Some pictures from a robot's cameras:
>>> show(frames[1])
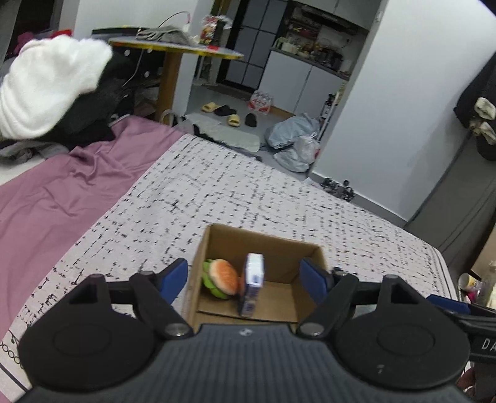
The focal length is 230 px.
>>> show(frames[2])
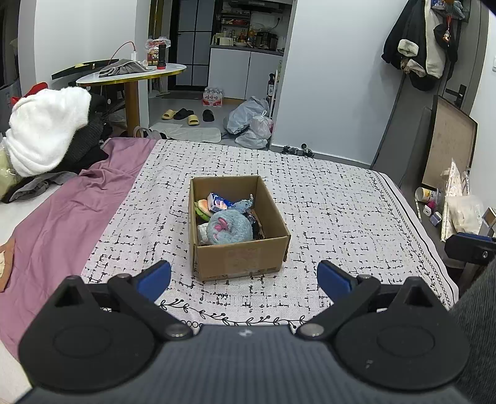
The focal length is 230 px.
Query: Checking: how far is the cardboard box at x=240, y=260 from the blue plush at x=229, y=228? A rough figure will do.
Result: Around 6 centimetres
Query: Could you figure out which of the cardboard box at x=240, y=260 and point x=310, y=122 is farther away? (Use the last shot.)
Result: Point x=310, y=122
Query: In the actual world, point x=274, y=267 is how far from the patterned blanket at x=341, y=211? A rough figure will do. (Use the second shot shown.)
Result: Around 32 centimetres
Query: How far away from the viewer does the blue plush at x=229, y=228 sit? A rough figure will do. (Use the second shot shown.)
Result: Around 41 centimetres
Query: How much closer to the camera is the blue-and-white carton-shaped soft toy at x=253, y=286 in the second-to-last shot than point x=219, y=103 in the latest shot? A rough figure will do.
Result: 229 centimetres
